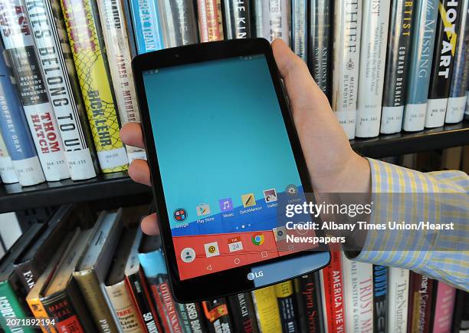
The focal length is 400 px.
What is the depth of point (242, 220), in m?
0.337
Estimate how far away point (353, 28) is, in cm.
33.1
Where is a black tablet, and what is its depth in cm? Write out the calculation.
Location: (224, 167)
Opposite edges: (198, 45), (247, 289)
Apparent size = sqrt((247 - 198)**2 + (289 - 45)**2) = 249 px
Physical size ~ 20.8 cm
Distance from the camera = focal length * physical size / apparent size = 400 * 20.8 / 249 = 33.4 cm
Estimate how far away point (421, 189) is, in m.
0.363
